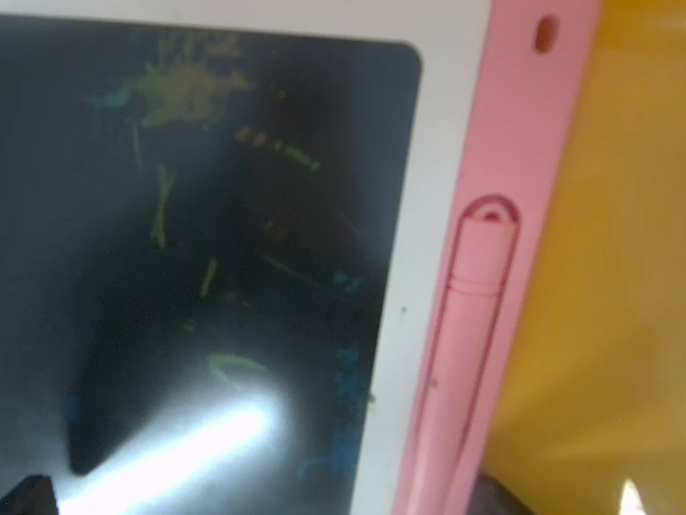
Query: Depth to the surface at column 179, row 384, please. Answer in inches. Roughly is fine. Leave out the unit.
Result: 3
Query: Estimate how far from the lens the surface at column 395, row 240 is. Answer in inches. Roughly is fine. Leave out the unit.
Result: 3
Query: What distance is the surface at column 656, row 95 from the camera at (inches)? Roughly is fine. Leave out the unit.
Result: 3
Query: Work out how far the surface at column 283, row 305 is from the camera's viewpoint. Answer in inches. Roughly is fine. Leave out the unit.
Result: 3
